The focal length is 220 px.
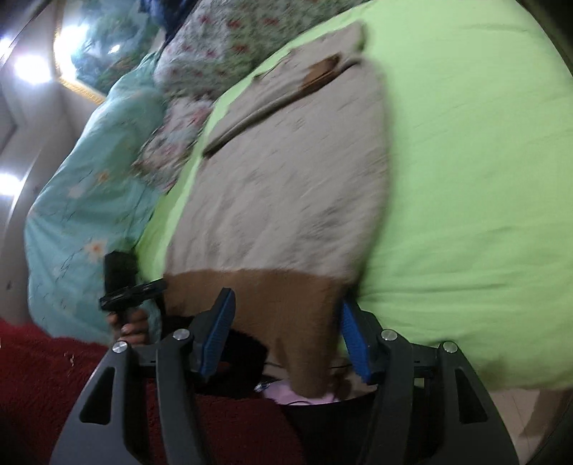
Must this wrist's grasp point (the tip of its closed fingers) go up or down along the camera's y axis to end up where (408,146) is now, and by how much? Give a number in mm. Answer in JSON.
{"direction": "up", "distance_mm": 106}

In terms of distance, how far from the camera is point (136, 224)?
2.308 feet

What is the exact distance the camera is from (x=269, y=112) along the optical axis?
0.346 meters

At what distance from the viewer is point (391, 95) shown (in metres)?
0.167

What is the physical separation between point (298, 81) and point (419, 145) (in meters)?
0.270

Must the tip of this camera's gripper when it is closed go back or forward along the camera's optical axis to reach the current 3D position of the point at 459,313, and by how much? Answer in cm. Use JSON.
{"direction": "back", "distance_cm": 4.6}

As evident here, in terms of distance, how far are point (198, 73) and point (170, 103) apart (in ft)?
0.676

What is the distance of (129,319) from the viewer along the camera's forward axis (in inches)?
10.96

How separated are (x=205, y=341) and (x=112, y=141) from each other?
2.990 ft

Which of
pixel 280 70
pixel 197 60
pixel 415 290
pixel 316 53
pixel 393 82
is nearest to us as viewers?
pixel 415 290

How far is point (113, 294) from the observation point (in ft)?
0.860

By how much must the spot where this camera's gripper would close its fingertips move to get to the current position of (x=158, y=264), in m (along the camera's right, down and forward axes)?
(-0.336, 0.040, 0.388)

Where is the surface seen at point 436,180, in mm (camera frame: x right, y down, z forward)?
(103, -37, 120)

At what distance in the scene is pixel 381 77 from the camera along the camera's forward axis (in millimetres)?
182

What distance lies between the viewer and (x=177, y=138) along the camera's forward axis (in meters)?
0.725

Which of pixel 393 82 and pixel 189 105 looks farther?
pixel 189 105

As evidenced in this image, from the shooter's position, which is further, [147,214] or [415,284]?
[147,214]

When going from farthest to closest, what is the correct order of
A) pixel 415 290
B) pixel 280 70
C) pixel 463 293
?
pixel 280 70
pixel 415 290
pixel 463 293

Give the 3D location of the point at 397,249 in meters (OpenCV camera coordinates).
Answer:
(0.071, 0.008, 0.125)

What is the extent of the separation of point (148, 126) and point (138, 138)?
7.0cm

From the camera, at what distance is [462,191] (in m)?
0.104

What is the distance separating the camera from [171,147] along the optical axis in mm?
728

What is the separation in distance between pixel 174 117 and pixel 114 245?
550 millimetres

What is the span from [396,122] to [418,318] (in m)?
0.156

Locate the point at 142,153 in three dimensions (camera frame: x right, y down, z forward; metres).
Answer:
(-0.574, -0.334, 0.717)

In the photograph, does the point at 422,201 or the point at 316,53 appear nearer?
the point at 422,201

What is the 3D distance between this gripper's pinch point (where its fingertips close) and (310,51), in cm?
49.3
